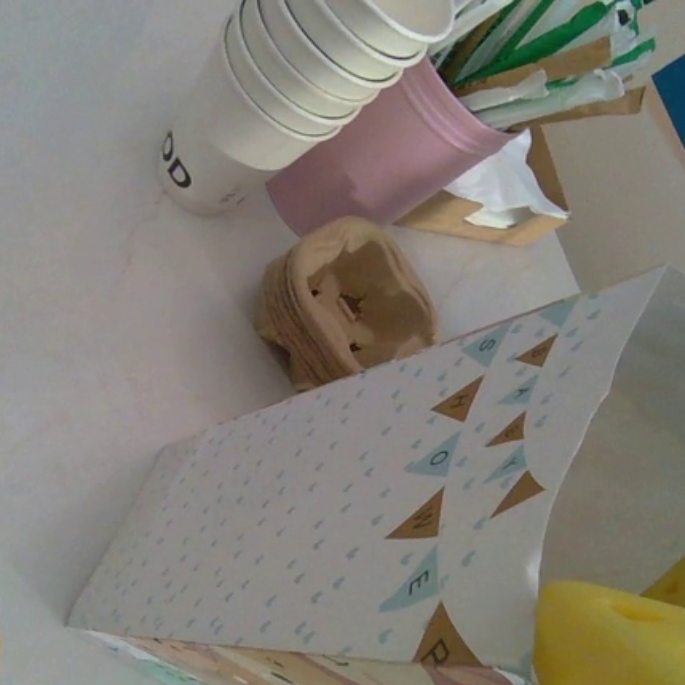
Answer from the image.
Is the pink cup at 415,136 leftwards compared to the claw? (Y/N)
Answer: N.
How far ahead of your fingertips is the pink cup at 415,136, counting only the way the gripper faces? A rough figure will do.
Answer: About 13in.
